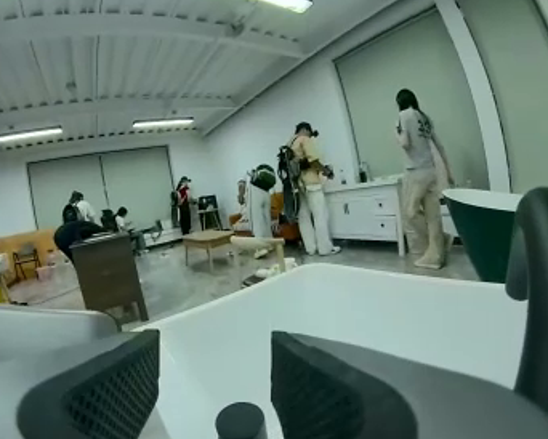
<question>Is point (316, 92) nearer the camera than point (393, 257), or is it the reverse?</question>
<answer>Point (393, 257)</answer>
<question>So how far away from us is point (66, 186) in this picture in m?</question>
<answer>3.60 m</answer>
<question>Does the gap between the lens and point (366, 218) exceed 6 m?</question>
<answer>No</answer>
